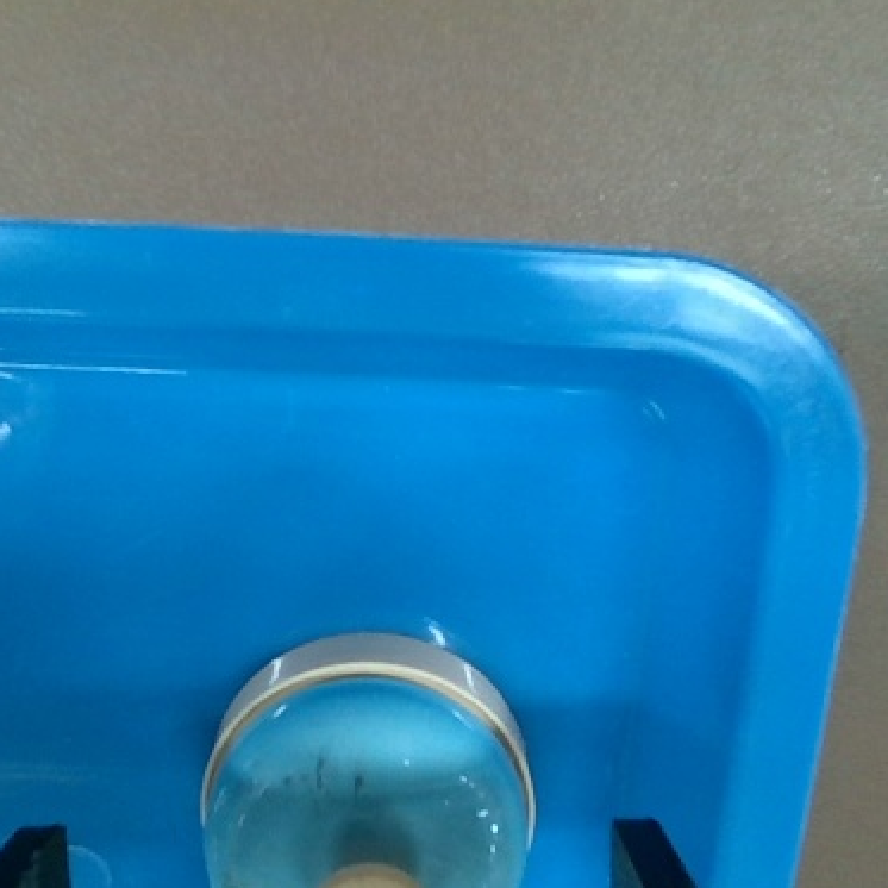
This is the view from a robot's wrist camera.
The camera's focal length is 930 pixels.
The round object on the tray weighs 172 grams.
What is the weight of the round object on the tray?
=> It weighs 172 grams.
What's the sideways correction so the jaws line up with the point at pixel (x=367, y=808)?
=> right by 0.2 in
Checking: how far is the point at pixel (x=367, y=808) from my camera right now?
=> about 6.0 in
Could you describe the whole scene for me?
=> A shiny blue tray with a raised rim and a rounded corner rests on a plain brownish-grey surface. Near the bottom of the view, a round, glossy light-blue object with a pale rim sits on the tray, with a small tan piece at the lower edge of the picture. Dark tips poke in at the bottom left and bottom right, probably parts of the gripper.
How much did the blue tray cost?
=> The photo doesn't show what the tray cost, so I can't tell.
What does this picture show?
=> It shows a close view from above of one corner of a glossy blue tray holding a round, shiny light-blue object with a pale rim.
